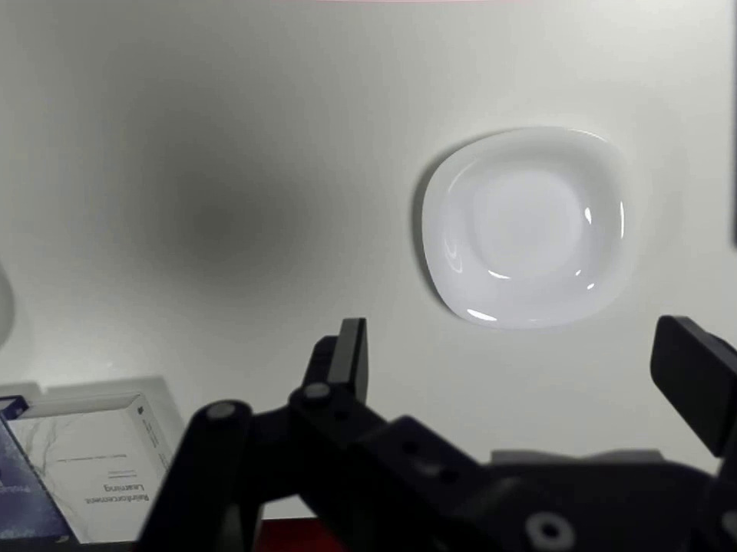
What's the z-distance of the white plate seen at (529, 226) from the camera? Give it in cm.
54.9

How far is the spot at (64, 518) from me, looking through this camera? Give it in cm.
82.2

Distance of the spot at (120, 77) from the lens? Give it in cm.
56.6

Estimate how far from the lens the spot at (386, 101) is. Give it in cm.
52.7

Depth check: which is nearer the camera, the spot at (48, 333) or the spot at (123, 110)?
spot at (123, 110)

Could you check if the spot at (431, 312) is closer to the camera than 110 cm?
yes

